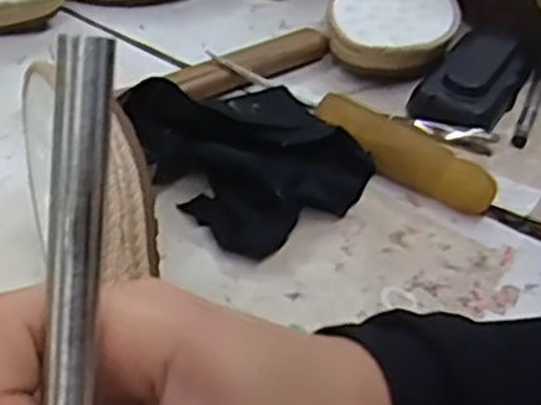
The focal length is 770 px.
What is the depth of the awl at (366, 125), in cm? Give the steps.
Edge pixels: (216, 60), (494, 198)
Actual size ≈ 17.7 cm
Apparent size = √((494 − 216)² + (198 − 60)²) = 310 px
Distance from the camera = focal length × actual size / apparent size = 770 × 17.7 / 310 = 44.0 cm
